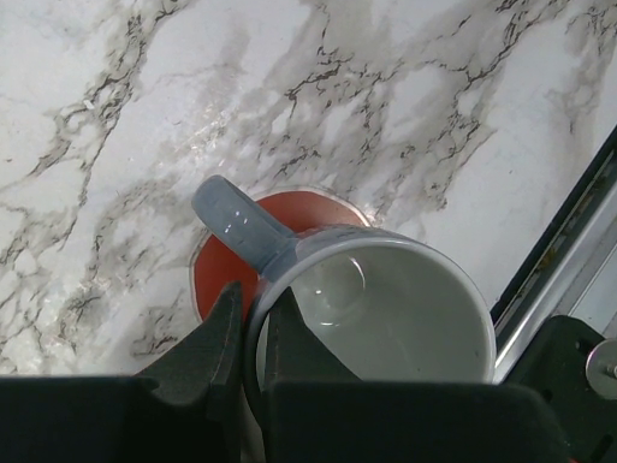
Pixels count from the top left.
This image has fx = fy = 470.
1. How far into the scene is the reddish coaster near column 209, row 274, counting from the camera?
A) 0.210 m B) 0.380 m C) 0.687 m D) 1.243 m
A
2. How much distance separates the camera from the pale grey mug near column 399, row 314?
A) 0.233 m B) 0.164 m C) 0.330 m D) 0.116 m
B
3. Distance of the surface at column 509, row 367 from the lens?
A) 0.237 m B) 0.589 m C) 0.374 m D) 0.928 m
A
